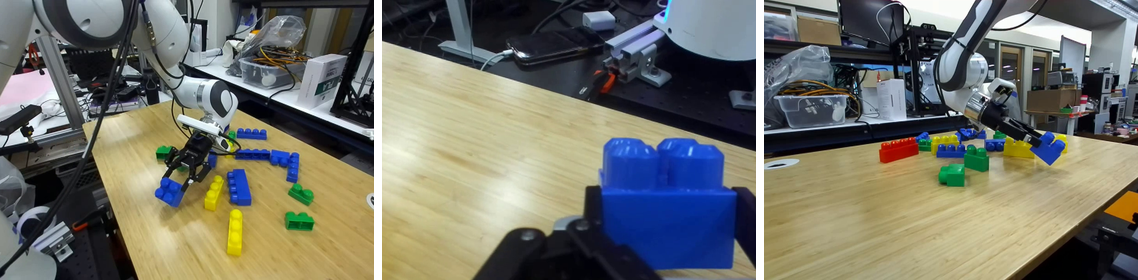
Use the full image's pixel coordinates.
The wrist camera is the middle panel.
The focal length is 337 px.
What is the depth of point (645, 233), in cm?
15.0
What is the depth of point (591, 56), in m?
0.533
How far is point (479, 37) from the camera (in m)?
1.903
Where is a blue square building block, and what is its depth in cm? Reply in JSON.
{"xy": [669, 227], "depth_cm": 15.1}
